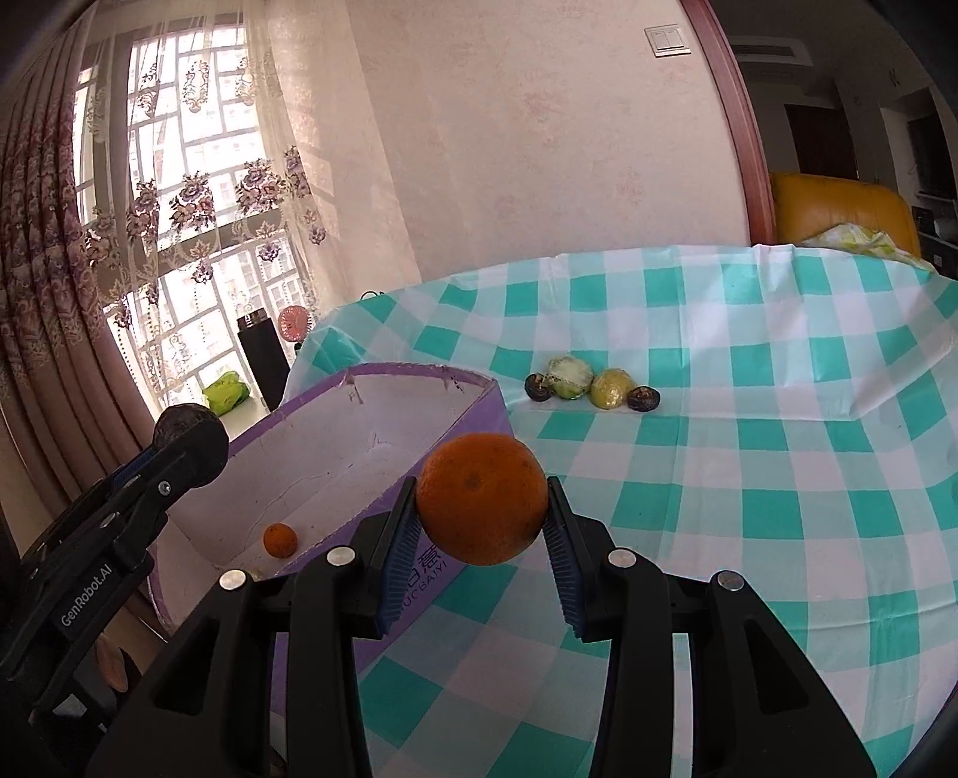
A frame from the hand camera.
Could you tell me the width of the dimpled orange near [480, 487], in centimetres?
~3.8 cm
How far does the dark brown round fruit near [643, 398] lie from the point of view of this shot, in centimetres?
~39.8 cm
